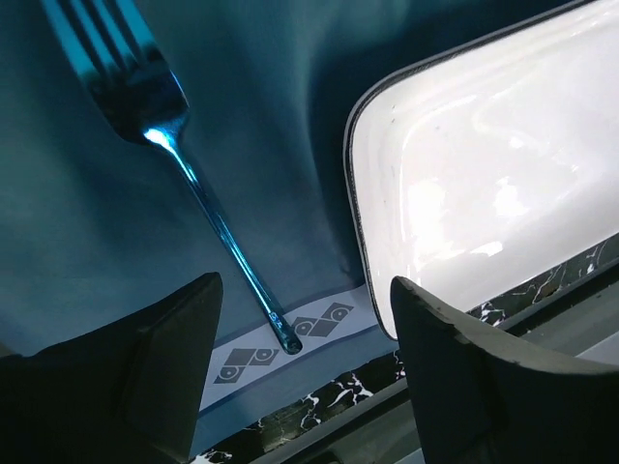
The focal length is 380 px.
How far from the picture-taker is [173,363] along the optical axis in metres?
0.098

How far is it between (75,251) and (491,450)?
0.152m

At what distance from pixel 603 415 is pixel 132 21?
0.136 meters

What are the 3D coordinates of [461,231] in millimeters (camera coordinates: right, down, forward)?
(82, -2, 204)

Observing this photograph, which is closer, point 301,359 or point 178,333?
point 178,333

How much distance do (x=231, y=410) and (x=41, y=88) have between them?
8.20 inches

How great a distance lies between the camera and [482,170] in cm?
18.6

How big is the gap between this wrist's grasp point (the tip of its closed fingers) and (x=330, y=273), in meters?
0.059

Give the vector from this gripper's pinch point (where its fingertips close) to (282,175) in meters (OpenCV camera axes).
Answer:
(-0.010, -0.045, 0.013)

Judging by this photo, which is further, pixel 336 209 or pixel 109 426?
pixel 336 209

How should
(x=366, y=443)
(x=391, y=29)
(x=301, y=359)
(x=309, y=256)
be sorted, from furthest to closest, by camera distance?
1. (x=366, y=443)
2. (x=301, y=359)
3. (x=309, y=256)
4. (x=391, y=29)

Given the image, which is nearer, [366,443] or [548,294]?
[548,294]

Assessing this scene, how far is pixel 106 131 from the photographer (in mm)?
128

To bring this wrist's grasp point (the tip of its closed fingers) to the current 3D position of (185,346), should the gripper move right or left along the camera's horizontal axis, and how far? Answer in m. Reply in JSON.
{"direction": "left", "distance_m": 0.034}

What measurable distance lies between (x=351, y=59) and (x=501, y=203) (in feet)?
0.380

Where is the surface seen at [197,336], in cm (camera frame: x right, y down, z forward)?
(-3.6, 3.2, 11.9)

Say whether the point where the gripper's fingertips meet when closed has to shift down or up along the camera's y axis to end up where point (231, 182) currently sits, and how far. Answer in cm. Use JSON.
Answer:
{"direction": "up", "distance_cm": 4.1}

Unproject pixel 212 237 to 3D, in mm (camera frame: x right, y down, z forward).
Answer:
(-44, 1, 167)

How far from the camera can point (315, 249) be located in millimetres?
194

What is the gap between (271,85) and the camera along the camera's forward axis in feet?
0.456

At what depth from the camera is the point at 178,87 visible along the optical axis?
4.76 inches

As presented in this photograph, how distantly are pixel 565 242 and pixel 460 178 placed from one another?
0.311ft

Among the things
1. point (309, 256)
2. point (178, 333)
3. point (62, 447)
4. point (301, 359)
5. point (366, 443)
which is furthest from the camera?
point (366, 443)

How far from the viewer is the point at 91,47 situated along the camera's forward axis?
0.349ft

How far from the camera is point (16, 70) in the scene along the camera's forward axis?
0.110 m

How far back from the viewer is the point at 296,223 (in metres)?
0.180

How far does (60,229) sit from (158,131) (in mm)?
57
